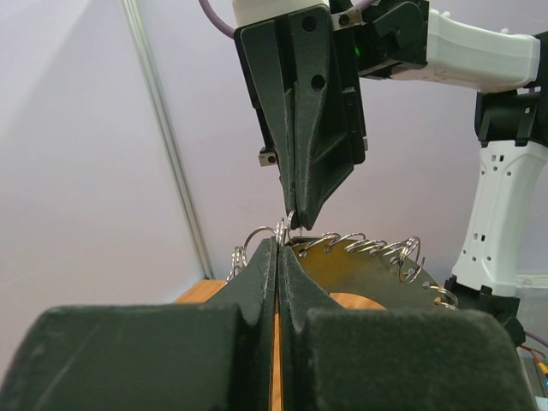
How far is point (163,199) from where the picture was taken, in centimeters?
about 97.6 centimeters
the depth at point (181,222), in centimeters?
about 103.5 centimeters
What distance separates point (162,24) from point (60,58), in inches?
about 11.0 inches
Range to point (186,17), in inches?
about 33.8 inches
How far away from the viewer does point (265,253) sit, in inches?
about 4.9 inches
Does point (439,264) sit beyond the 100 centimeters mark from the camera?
nope
